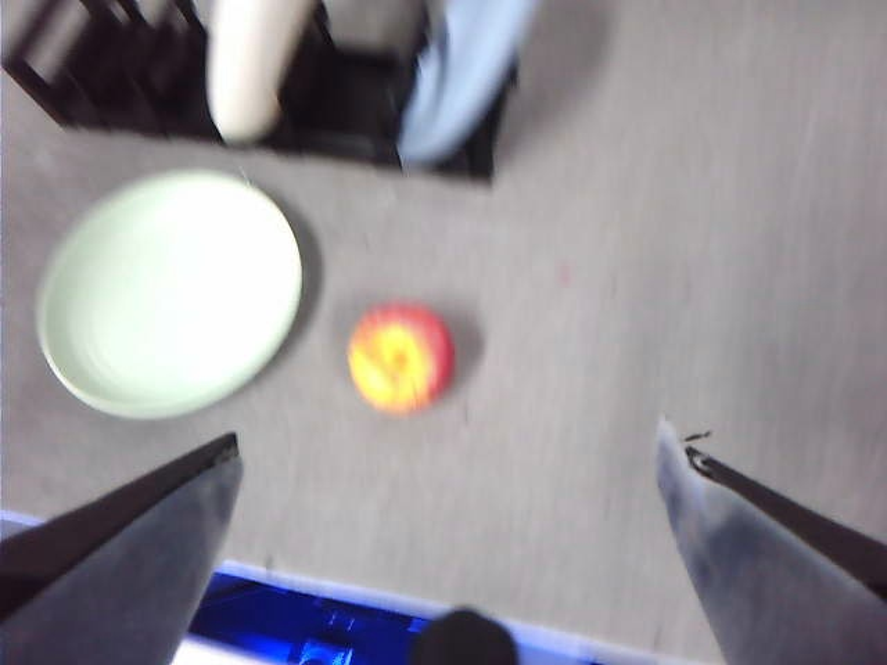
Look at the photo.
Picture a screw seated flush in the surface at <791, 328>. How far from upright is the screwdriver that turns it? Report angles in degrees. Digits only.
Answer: 0
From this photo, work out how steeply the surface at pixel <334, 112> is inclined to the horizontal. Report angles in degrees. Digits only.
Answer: 1
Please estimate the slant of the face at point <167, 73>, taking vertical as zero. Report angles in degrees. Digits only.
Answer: 1
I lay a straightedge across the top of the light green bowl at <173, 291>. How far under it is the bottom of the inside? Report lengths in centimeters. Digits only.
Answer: 2.3
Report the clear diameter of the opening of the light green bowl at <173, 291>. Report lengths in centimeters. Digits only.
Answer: 17.9
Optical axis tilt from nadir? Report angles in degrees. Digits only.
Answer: 21
